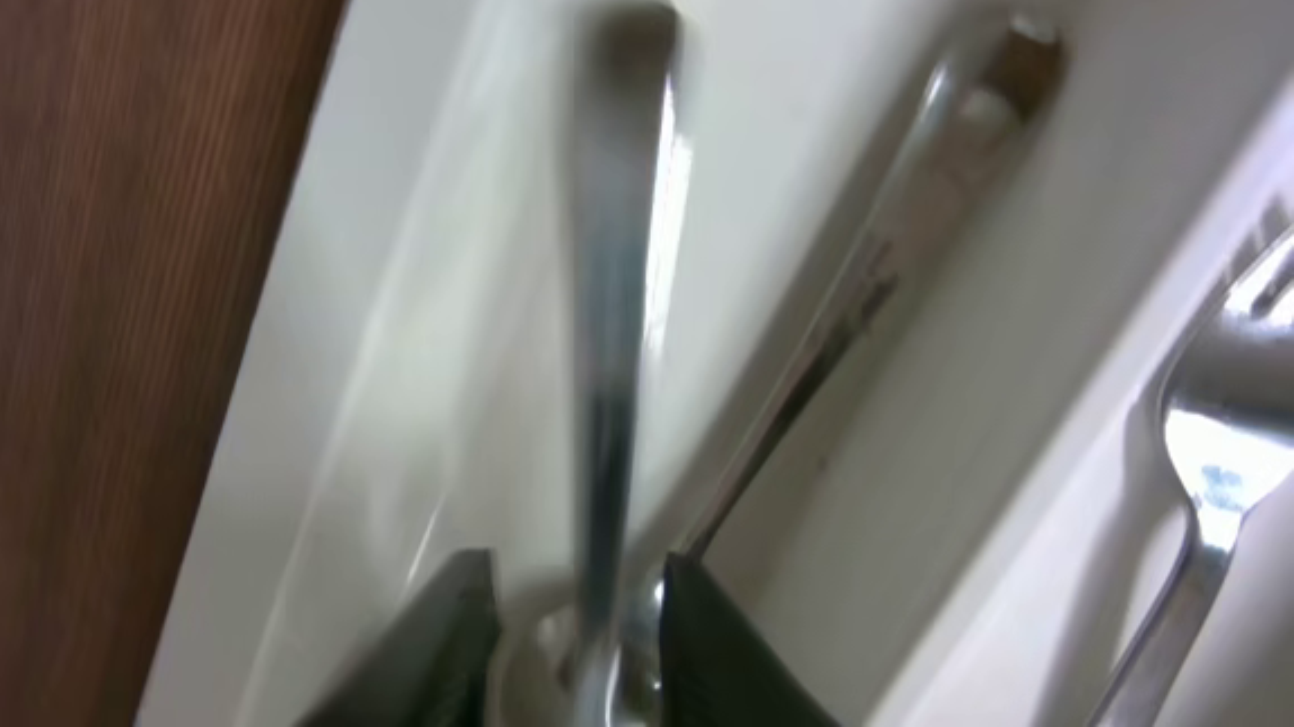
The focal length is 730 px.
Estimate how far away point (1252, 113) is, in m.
0.090
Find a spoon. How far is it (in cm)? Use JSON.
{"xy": [1227, 397], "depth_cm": 13.1}
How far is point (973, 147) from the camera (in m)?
0.133
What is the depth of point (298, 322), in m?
0.120
